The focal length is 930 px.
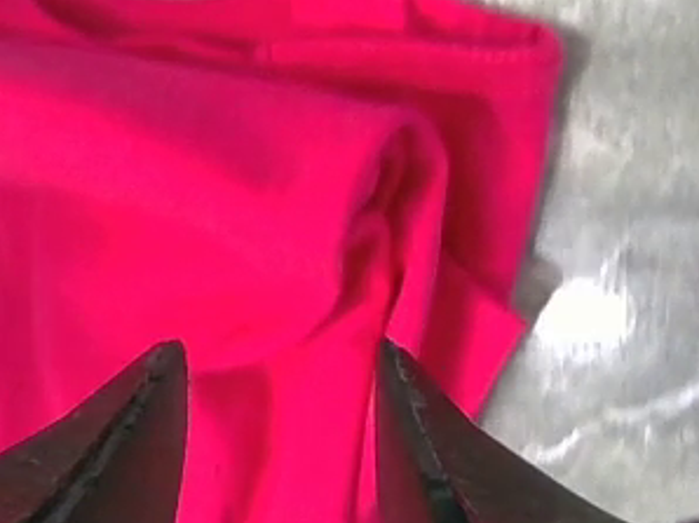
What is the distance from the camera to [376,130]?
191 millimetres

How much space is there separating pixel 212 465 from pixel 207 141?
0.314 ft

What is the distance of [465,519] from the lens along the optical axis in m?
0.079

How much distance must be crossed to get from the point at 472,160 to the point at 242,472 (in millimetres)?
104

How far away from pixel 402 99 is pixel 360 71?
1.2cm

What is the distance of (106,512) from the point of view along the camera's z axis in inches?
3.68

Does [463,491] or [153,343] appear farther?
[153,343]

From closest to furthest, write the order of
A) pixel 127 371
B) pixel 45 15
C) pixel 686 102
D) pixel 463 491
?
1. pixel 463 491
2. pixel 127 371
3. pixel 686 102
4. pixel 45 15

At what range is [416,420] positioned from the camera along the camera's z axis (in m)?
0.108

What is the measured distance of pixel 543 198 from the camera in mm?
219

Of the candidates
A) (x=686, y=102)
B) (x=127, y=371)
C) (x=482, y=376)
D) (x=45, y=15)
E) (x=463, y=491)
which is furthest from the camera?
(x=45, y=15)

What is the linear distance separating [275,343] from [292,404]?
0.065 feet

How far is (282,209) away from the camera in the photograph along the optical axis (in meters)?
0.193

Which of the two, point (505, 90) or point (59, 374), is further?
point (59, 374)

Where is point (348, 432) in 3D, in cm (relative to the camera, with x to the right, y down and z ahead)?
(-0.1, 4.3, 23.4)

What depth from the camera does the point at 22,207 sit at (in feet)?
0.861

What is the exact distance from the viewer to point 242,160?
197 millimetres

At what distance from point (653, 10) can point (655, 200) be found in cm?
4.1

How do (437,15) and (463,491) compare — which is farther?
(437,15)

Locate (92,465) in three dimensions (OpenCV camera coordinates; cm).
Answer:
(-2.6, 2.1, 9.3)

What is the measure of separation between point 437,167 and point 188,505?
12.2 centimetres

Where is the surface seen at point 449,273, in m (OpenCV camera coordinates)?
(0.023, 0.003, 0.218)

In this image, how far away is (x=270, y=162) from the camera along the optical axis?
195 millimetres
